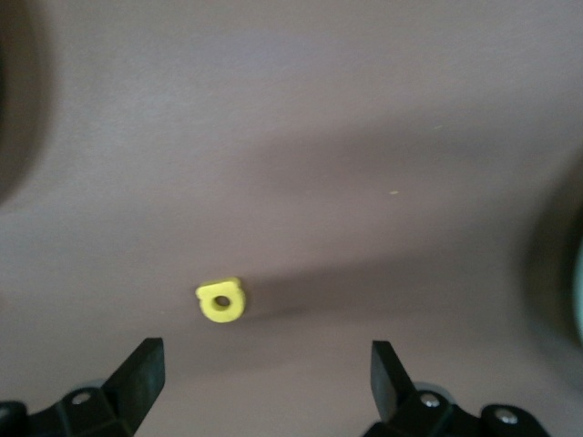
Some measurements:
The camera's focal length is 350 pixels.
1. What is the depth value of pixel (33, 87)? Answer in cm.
18.4 centimeters
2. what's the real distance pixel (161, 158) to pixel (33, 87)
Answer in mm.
75 millimeters
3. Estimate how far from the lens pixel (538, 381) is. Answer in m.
0.217 meters
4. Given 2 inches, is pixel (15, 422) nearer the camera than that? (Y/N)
N
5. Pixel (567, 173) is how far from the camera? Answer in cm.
18.5 centimeters
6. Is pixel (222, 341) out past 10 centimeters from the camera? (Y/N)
Y
